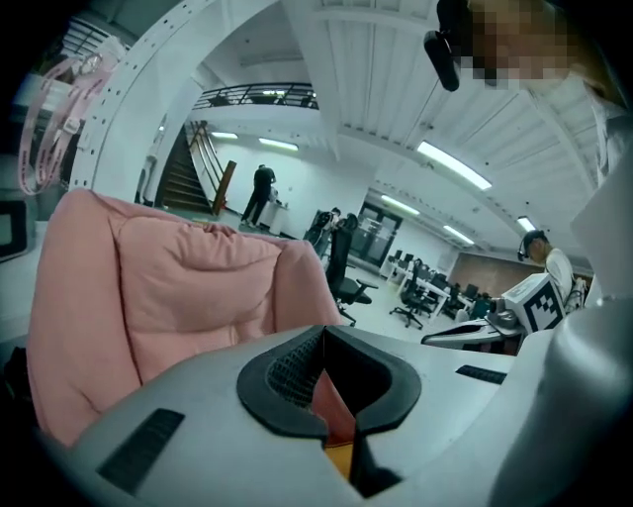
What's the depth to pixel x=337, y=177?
358.5 cm
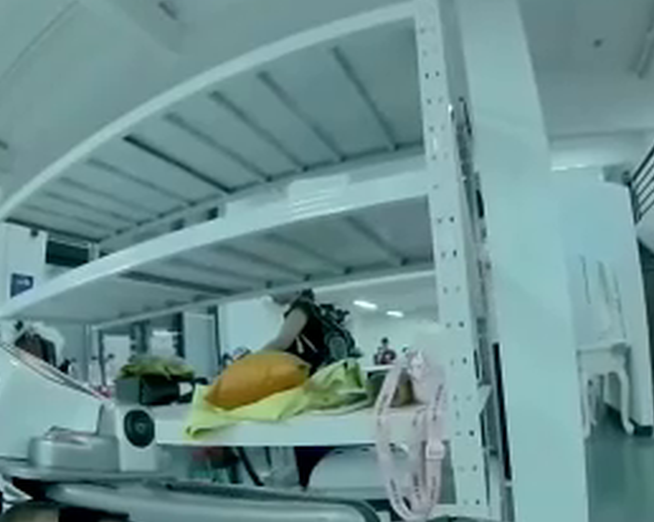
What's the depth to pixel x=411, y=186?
67.8 cm
